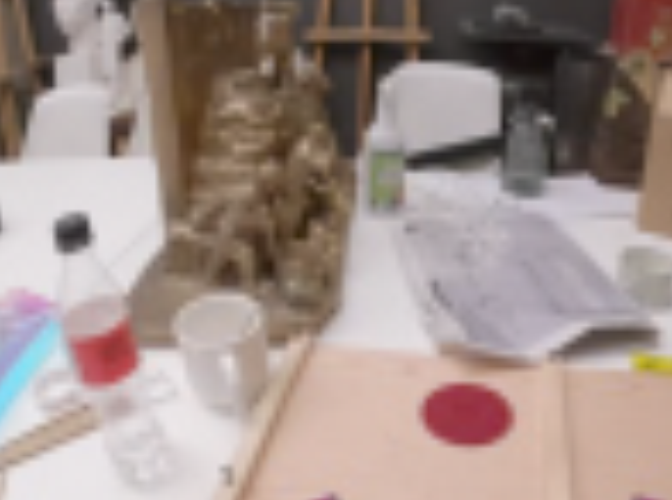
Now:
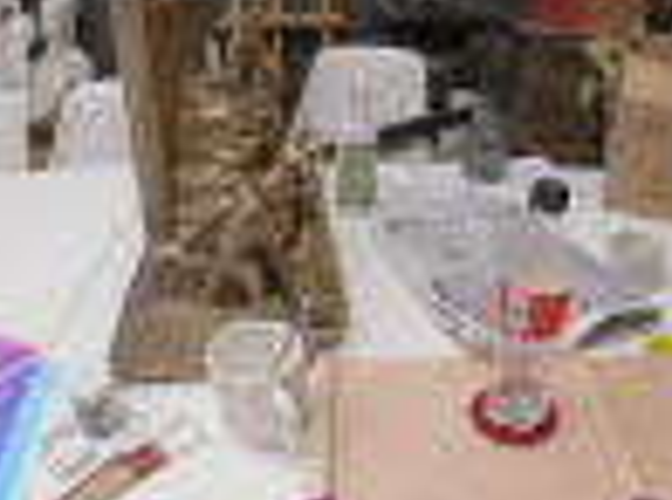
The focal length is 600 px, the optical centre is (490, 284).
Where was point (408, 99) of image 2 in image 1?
[482, 117]
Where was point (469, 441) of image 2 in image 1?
[413, 432]
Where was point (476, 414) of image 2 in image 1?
[429, 408]
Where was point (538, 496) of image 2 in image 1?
[461, 495]
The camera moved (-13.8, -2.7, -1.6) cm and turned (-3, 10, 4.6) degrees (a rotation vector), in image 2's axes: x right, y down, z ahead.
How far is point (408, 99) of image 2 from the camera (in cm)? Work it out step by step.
Match in image 1: (482, 117)
Lens distortion: too large to triangulate
Depth ≈ 177.1 cm
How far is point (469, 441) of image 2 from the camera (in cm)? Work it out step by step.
Match in image 1: (413, 432)
Lens distortion: small
Without the rotation = (413, 432) rotated by (3, -10, -4.6) degrees = (316, 414)
Parallax in x = 316 − 469 = -153 px
Pixels from centre = 316 − 490 = -174 px
Depth = (focal length × move right − pixels from centre × move ahead) ÷ parallax = (600 × (-13.8) − (-174) × (-1.6)) ÷ (-153) = (-8280 − 278.4) ÷ (-153) = -8558.4 ÷ (-153) = 55.9 cm
